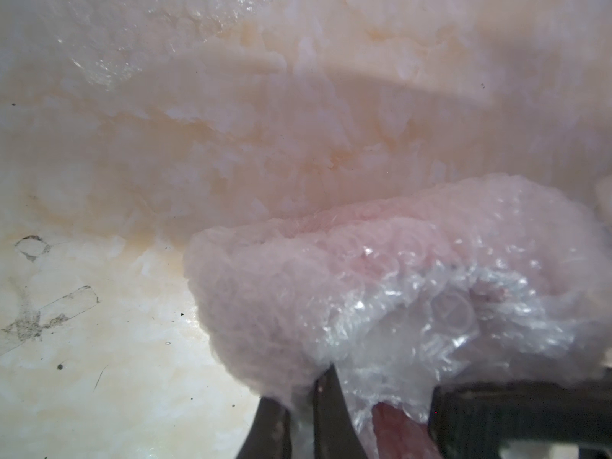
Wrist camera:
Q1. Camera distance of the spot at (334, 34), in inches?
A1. Looks like 5.8 inches.

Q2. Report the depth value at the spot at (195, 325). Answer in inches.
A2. Around 6.1 inches.

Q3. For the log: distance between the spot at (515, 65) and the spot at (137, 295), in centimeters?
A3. It's about 28.4 centimeters.

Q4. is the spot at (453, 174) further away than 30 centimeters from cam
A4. no

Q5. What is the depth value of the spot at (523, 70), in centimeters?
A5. Roughly 18.6 centimeters.

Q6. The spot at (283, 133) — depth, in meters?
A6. I'd say 0.149 meters.

